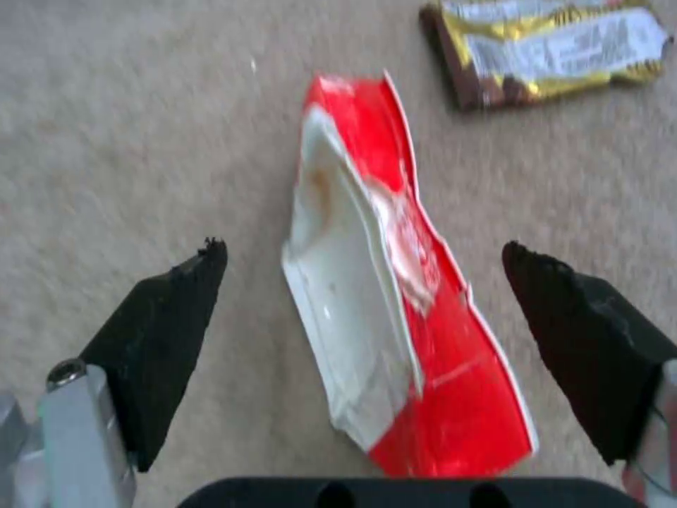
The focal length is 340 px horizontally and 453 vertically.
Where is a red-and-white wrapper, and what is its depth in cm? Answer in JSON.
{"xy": [399, 295], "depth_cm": 14.7}
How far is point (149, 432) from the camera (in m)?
0.07
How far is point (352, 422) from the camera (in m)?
0.17
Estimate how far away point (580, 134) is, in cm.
26.2
